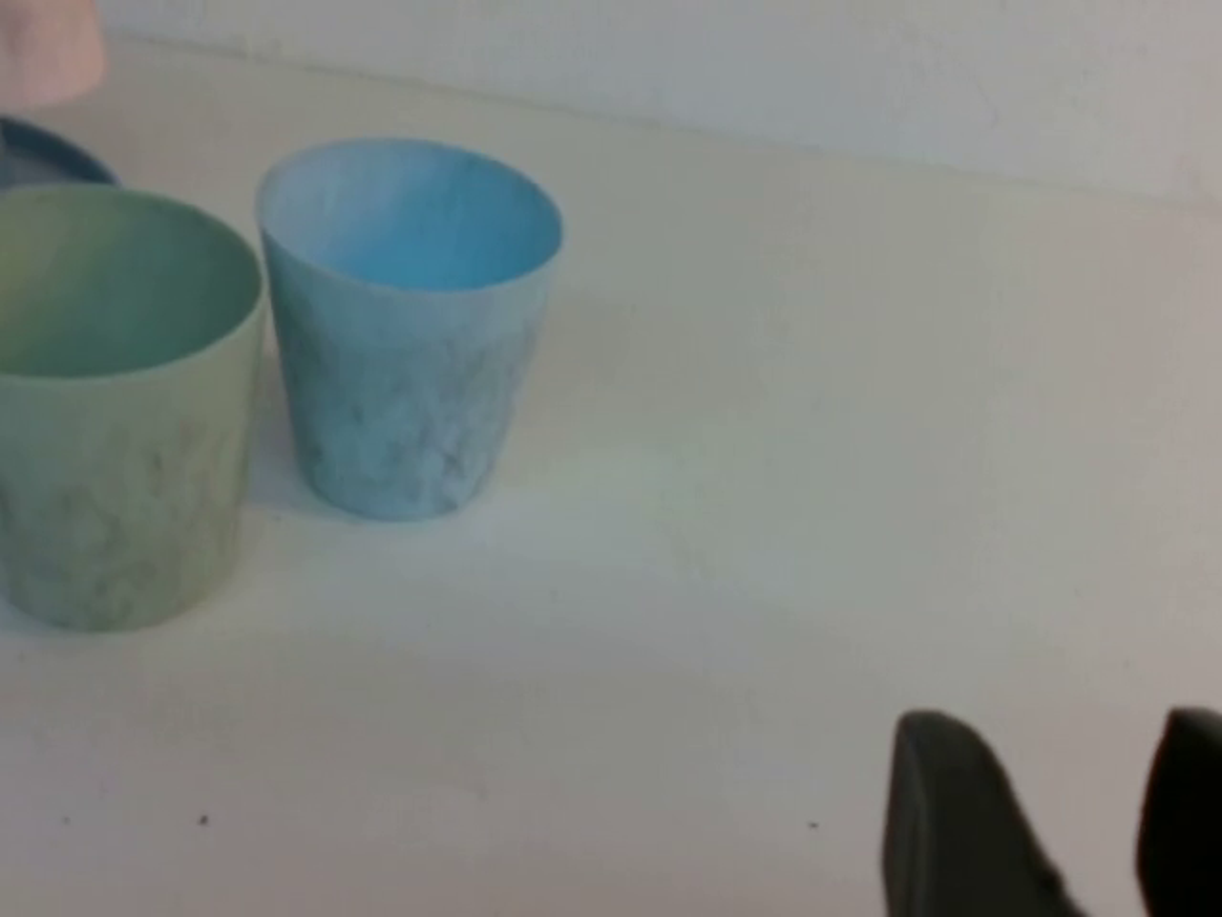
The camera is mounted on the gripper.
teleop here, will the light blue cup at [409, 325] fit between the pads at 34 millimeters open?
no
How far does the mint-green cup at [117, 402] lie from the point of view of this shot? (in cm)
about 24.2 centimeters
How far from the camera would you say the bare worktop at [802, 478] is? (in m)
about 0.397 meters
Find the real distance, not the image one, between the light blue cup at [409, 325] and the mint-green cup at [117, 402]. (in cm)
about 7.3 centimeters
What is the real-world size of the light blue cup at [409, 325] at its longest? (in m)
about 0.109 meters
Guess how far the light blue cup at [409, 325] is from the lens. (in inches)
about 11.4 inches
